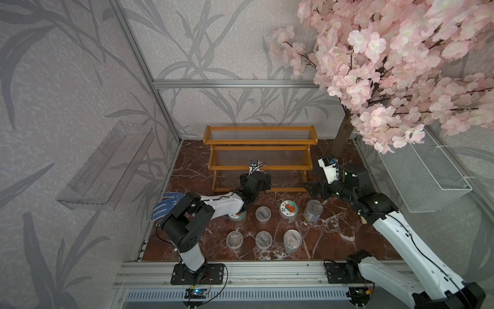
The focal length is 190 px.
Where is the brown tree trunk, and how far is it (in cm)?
(339, 146), 91.5 cm
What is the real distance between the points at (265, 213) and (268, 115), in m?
0.577
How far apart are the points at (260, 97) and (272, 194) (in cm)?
53.1
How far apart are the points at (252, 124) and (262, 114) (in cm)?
10.0
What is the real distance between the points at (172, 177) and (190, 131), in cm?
32.6
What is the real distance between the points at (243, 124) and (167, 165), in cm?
53.0
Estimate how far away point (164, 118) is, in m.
1.104
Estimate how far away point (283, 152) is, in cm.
117.1
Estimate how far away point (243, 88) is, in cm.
100.7
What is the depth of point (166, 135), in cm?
115.2
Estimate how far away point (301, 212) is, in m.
0.919
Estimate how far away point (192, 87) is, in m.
1.001
